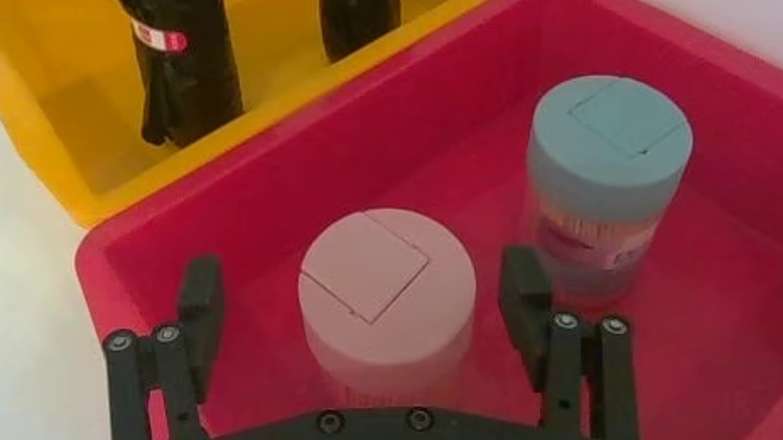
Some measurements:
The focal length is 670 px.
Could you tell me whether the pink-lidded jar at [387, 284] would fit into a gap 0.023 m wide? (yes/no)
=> No
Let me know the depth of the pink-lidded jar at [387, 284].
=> About 0.184 m
